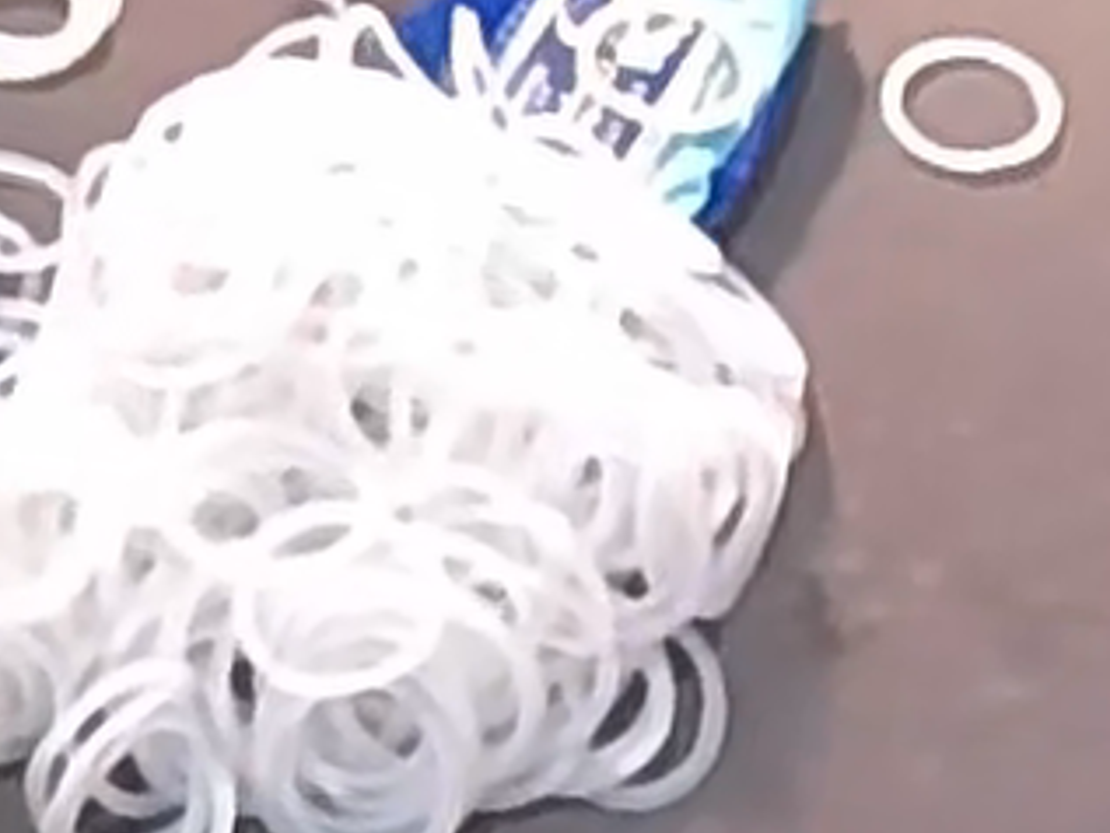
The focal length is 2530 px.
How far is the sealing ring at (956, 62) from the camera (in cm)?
83.1
